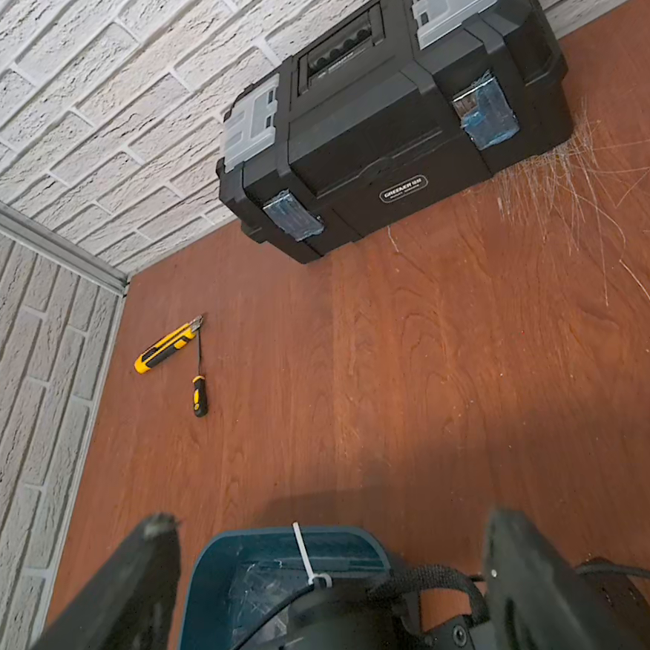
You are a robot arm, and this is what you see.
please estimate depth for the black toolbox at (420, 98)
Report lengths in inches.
19.6 inches

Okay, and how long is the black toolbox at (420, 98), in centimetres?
38.8 centimetres

